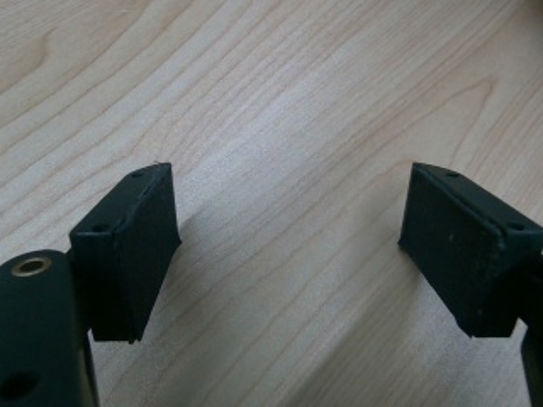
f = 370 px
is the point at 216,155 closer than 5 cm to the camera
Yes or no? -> no
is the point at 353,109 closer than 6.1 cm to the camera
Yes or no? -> no
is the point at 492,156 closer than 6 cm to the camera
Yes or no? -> no
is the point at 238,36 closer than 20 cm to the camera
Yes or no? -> yes
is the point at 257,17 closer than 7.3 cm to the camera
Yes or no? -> no
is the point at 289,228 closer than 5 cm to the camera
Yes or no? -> no
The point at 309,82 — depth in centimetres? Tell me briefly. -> Somewhere near 13.0 cm.
